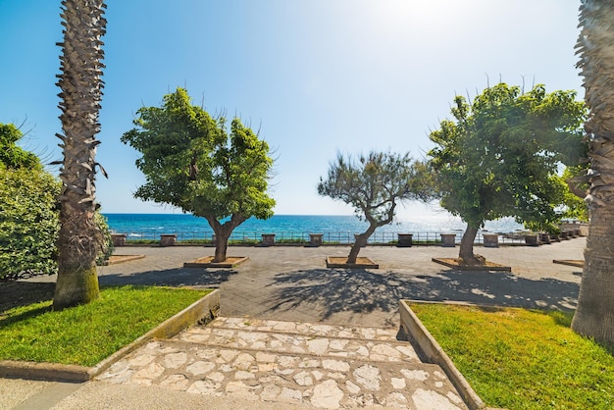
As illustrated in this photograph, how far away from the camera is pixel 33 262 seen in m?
5.03

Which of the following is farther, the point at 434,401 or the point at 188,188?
the point at 188,188

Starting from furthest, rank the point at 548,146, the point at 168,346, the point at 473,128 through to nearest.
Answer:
1. the point at 473,128
2. the point at 548,146
3. the point at 168,346

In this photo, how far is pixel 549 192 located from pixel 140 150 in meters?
16.3

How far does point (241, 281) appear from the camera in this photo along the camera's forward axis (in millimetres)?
8594

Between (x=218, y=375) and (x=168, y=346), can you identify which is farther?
(x=168, y=346)

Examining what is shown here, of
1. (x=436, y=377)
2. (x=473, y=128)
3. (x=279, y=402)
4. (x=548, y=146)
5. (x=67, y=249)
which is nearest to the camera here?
(x=279, y=402)

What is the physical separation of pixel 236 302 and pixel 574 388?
618 cm

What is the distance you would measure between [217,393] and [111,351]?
5.71ft

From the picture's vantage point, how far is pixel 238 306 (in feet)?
20.9

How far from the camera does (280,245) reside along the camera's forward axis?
1905 centimetres

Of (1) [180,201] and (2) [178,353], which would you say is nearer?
(2) [178,353]

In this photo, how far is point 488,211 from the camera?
10375mm

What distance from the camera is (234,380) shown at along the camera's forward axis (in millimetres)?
2889

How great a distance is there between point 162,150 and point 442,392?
433 inches

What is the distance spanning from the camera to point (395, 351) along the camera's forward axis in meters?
3.93

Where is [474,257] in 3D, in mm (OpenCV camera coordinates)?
(7876, 2471, 11781)

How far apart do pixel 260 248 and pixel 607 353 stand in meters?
15.9

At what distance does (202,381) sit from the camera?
2.86m

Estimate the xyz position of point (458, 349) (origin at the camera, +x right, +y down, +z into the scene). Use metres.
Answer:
(2.11, 2.02, 3.48)

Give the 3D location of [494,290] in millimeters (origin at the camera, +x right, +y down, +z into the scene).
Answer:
(5796, 2648, 7719)

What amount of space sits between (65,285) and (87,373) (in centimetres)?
282

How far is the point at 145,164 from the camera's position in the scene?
973 centimetres
